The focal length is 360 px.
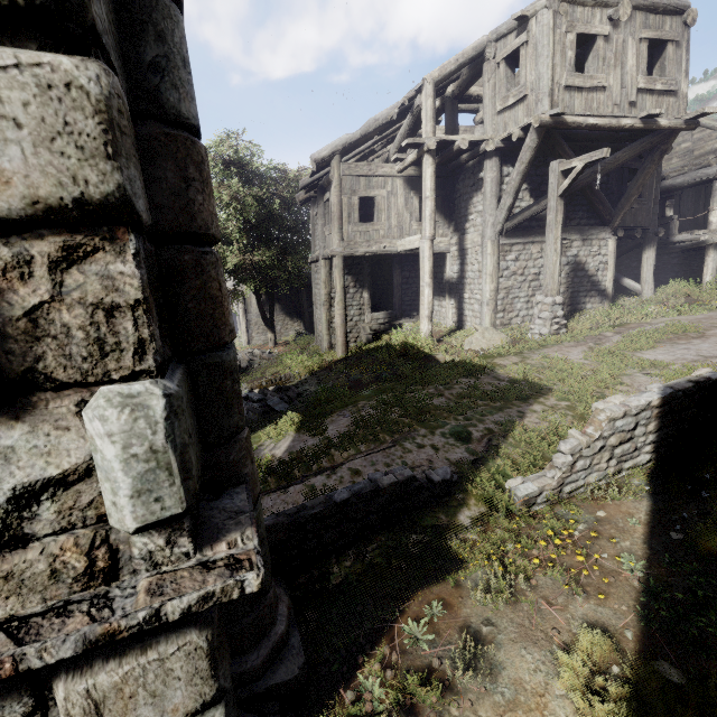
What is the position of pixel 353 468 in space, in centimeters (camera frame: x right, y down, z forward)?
(-8, 166, 539)

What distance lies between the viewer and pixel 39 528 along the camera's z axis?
4.95 ft

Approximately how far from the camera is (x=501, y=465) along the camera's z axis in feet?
15.4

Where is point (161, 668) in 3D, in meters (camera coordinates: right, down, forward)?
(-0.97, 1.52, 1.76)

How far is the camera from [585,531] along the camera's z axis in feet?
12.3

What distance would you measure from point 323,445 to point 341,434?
0.37 m

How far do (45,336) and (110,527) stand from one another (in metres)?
0.88

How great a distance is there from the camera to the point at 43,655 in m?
1.40

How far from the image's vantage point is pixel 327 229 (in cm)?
1432

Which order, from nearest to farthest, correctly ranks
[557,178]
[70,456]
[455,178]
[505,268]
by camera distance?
[70,456], [557,178], [505,268], [455,178]

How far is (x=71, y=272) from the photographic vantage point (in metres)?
1.38

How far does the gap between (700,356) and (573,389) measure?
275 cm

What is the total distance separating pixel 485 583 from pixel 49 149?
419 cm

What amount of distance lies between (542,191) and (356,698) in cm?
1396

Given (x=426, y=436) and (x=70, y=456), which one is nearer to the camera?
(x=70, y=456)

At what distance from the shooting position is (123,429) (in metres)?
1.47

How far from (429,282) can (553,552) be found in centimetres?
942

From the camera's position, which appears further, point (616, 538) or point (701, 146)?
point (701, 146)

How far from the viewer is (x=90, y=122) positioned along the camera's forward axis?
4.20 feet

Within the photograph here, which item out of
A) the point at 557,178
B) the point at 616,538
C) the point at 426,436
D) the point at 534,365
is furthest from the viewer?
the point at 557,178

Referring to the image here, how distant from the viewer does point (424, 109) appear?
10.9m

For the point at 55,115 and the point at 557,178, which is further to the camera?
the point at 557,178

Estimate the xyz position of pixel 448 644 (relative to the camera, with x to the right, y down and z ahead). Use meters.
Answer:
(0.75, 2.39, 3.00)
